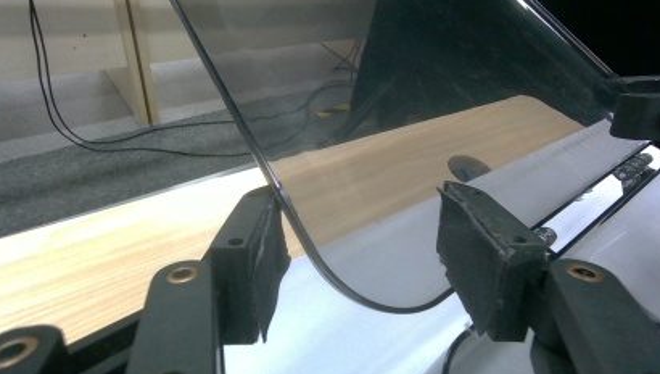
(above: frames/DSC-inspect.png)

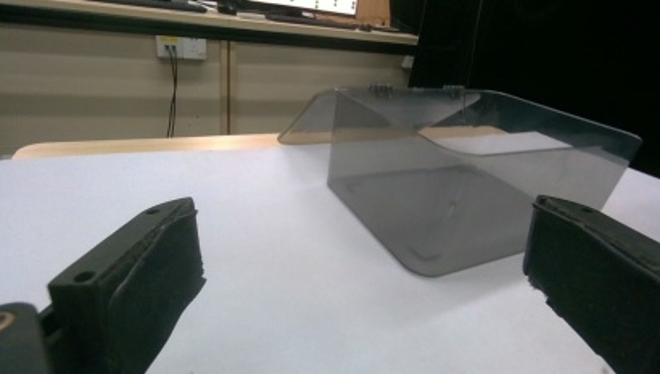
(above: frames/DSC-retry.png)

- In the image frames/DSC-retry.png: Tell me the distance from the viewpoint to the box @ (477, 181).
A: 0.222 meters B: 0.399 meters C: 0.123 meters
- A
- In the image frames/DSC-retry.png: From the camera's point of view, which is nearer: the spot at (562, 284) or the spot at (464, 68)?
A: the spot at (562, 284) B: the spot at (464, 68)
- A
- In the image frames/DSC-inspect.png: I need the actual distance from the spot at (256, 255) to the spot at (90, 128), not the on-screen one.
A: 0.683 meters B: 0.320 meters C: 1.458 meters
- C
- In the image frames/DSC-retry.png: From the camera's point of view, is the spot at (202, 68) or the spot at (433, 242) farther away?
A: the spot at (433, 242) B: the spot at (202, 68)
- B
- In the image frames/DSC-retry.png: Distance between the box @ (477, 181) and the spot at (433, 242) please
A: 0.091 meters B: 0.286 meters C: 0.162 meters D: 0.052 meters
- D
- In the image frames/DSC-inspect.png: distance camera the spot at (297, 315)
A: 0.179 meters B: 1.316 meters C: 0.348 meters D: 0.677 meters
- A
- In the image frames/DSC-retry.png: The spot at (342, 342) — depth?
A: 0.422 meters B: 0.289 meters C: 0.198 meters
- C
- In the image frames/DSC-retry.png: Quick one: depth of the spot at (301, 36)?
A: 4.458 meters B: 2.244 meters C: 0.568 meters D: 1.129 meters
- D
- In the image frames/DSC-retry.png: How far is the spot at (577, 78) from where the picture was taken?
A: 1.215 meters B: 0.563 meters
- A
